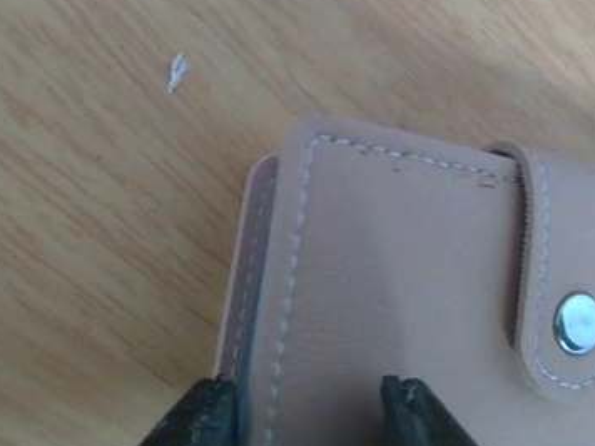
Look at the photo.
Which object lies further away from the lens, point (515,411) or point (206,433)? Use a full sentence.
From the camera's viewpoint, the farther of point (515,411) and point (206,433) is point (515,411).
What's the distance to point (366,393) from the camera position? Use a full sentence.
Point (366,393) appears at a camera distance of 9.5 centimetres.
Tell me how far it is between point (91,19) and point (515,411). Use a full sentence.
The distance of point (91,19) from point (515,411) is about 9.0 centimetres.
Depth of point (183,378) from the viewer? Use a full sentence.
The z-distance from the camera to point (183,378) is 10.9 centimetres.
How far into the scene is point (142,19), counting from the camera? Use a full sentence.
In camera coordinates, point (142,19) has a depth of 10.1 centimetres.
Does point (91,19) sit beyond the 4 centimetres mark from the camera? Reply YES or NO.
YES
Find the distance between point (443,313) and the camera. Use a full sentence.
Along the camera's viewing axis, point (443,313) is 10.0 centimetres out.
